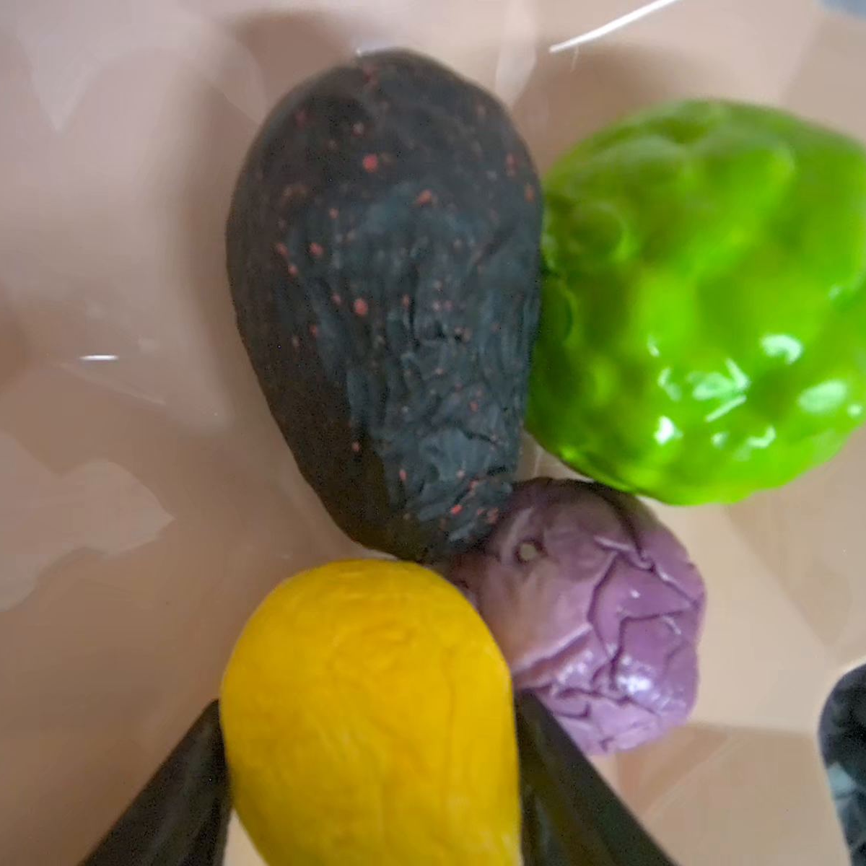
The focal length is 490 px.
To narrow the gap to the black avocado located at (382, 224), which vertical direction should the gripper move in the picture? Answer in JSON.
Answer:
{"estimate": "up"}
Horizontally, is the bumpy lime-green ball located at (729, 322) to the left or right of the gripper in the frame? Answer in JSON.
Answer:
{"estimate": "right"}
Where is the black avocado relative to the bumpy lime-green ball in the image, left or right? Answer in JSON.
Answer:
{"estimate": "left"}
